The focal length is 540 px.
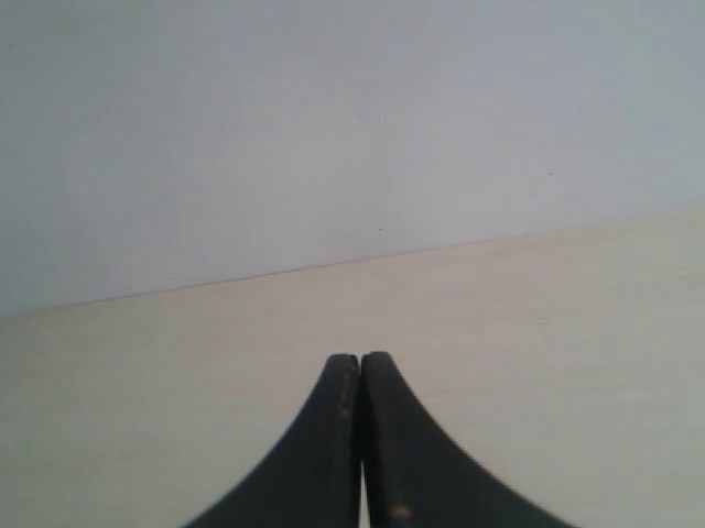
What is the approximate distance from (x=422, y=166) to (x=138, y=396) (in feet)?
1.398

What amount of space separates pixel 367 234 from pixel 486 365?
0.249 meters

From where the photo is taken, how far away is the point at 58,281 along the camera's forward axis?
808 mm

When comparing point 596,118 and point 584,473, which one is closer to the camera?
point 584,473

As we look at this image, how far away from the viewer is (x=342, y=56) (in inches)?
22.77

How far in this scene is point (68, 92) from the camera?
0.636 m

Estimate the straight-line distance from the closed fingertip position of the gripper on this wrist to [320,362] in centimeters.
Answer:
49.0

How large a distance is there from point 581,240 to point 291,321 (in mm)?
366

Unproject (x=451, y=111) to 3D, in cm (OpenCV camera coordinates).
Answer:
(11.1, -14.9, 60.4)

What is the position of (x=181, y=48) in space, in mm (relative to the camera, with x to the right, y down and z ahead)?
(-184, -213, 591)

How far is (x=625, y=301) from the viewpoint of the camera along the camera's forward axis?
0.558 meters

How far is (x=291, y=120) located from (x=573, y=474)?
1.480ft

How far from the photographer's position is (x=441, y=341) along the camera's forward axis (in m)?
0.578

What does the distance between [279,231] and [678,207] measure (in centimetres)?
49.0

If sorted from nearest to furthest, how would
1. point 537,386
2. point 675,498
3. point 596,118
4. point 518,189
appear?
point 675,498
point 537,386
point 596,118
point 518,189

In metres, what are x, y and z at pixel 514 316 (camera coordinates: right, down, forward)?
(0.175, 0.075, 0.582)

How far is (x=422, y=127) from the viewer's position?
61.7 cm

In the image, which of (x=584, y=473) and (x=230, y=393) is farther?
(x=230, y=393)

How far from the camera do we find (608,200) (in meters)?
0.653

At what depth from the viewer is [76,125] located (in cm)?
66.0

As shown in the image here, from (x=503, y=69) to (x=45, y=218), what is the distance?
618 millimetres

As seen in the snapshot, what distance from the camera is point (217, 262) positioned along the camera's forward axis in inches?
30.06

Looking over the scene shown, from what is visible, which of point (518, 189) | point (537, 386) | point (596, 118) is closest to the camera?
point (537, 386)

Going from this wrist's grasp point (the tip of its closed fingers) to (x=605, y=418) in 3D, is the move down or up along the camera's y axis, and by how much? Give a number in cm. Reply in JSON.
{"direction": "down", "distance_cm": 11.0}

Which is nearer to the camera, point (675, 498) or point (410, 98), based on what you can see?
point (675, 498)

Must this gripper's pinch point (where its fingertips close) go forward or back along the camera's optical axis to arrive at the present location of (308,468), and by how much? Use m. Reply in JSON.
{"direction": "back", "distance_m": 0.045}

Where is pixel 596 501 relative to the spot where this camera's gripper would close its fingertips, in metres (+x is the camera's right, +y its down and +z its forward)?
(0.179, 0.154, 0.284)
